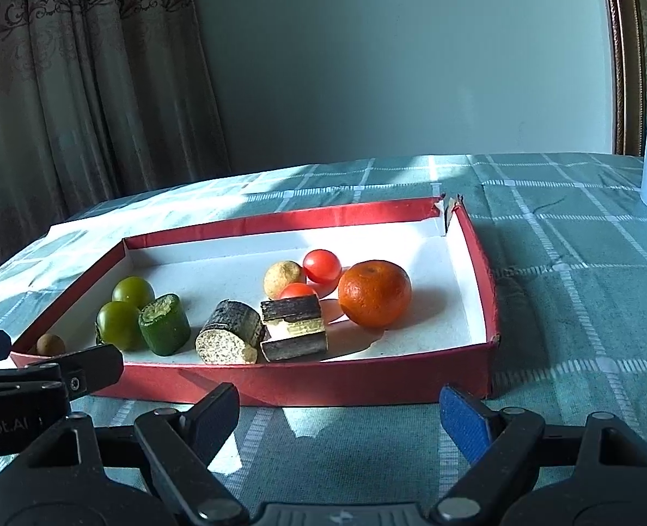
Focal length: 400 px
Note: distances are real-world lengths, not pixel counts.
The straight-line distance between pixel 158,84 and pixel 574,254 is 1.251 m.
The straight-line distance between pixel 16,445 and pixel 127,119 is 1.105 m.
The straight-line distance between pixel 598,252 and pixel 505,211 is 0.113 m.
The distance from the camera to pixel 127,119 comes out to 0.989 m.
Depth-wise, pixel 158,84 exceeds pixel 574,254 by 0.855 m.
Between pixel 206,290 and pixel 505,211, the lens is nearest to pixel 206,290.
